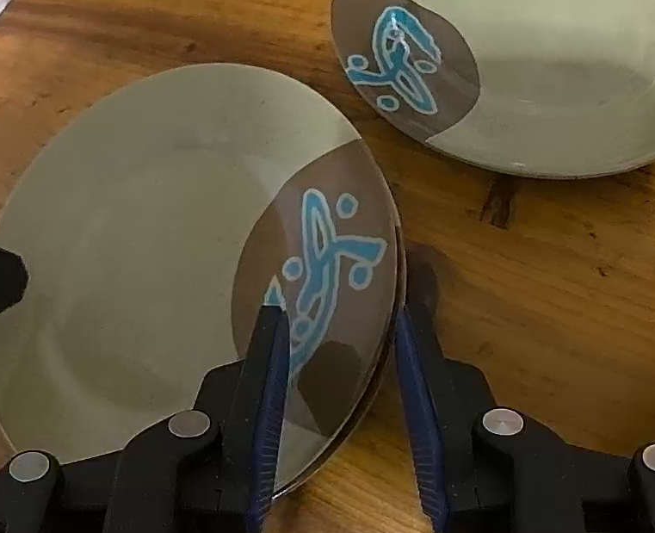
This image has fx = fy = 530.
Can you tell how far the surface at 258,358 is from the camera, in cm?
Its depth is about 9.9 cm.
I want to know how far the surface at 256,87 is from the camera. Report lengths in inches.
The surface at 256,87 sits about 5.8 in away.
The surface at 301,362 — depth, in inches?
5.1 in from the camera.
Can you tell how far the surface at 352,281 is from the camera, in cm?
12.8 cm or so.
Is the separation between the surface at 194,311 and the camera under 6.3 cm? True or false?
false
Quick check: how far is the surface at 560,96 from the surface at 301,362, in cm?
~11.6 cm
